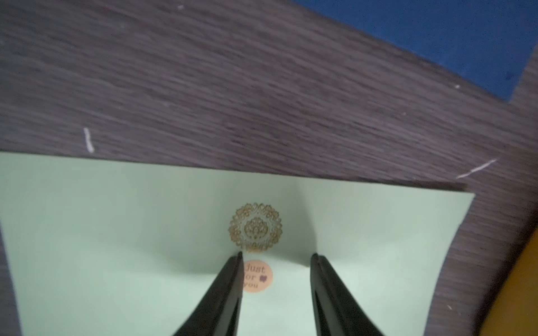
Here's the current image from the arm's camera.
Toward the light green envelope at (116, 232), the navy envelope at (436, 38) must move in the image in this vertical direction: down.
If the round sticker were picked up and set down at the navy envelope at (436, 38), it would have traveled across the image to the right.
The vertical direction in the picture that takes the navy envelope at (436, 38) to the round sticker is down.
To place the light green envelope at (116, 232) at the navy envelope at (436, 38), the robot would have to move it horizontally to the right in the image.
